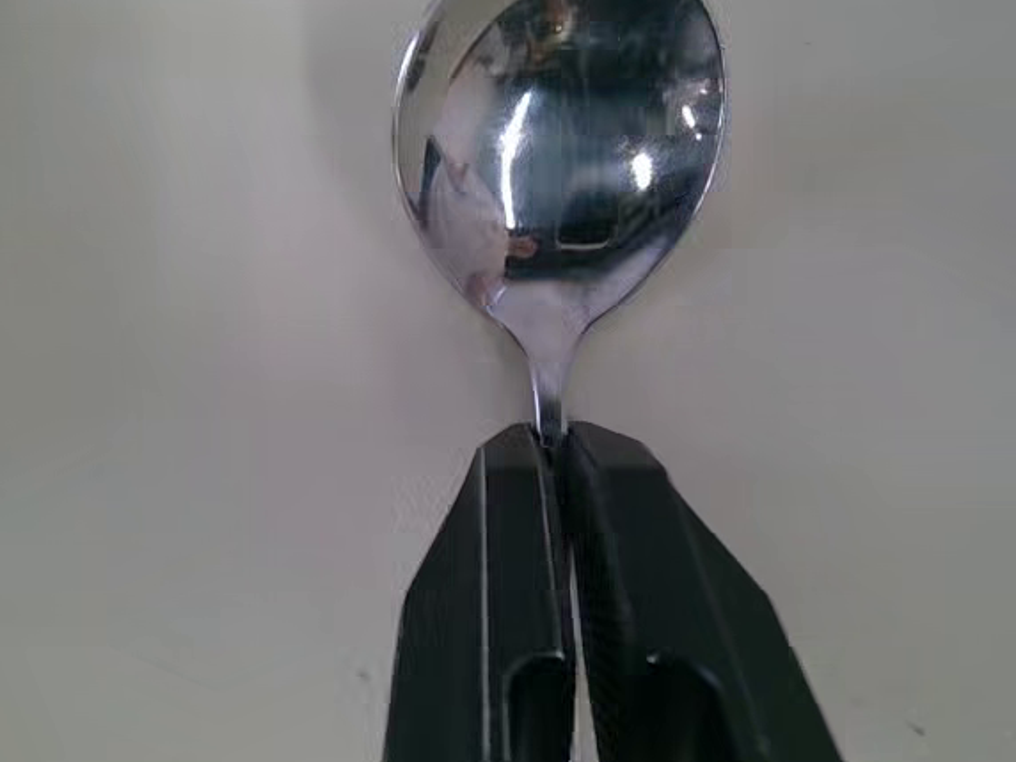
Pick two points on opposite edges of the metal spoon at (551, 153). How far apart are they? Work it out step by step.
Real span: about 4.6 cm
Edges: (407, 49), (675, 243)
Span in pixels = sqrt((675 - 407)^2 + (243 - 49)^2) = 331 px
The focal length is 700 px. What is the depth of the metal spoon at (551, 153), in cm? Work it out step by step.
Depth = focal length * real span / span in pixels = 700 * 4.6 / 331 = 9.7 cm
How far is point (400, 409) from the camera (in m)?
0.110
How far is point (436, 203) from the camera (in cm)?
9.9
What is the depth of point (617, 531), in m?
0.069
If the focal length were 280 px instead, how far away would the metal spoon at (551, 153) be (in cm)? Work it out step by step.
Depth = focal length * real span / span in pixels = 280 * 4.6 / 331 = 3.9 cm
